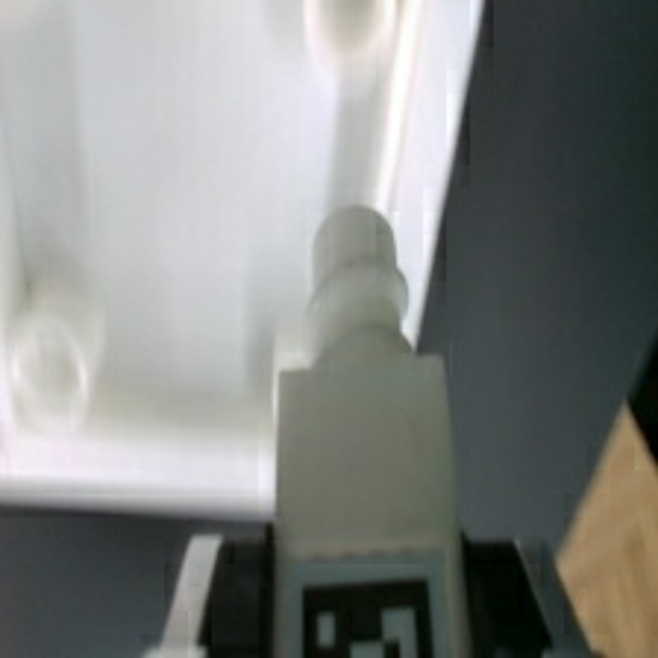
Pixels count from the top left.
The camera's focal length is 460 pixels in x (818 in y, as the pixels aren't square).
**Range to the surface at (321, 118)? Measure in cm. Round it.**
About 20 cm.

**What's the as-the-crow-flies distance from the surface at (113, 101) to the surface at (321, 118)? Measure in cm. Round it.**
8 cm

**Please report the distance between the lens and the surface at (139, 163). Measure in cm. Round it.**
Its depth is about 20 cm.

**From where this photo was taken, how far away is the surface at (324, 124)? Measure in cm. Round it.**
That's 20 cm.

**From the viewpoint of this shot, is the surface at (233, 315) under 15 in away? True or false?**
true

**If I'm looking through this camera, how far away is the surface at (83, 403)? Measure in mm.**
Its depth is about 227 mm.

